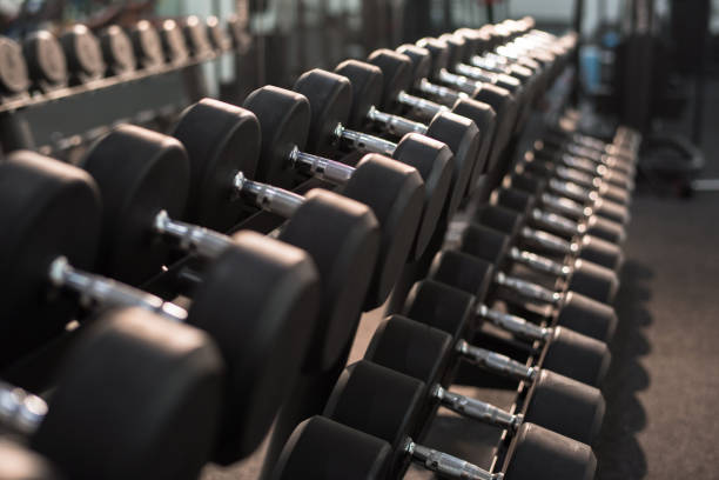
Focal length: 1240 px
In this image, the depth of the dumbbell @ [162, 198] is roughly 114.9 centimetres.
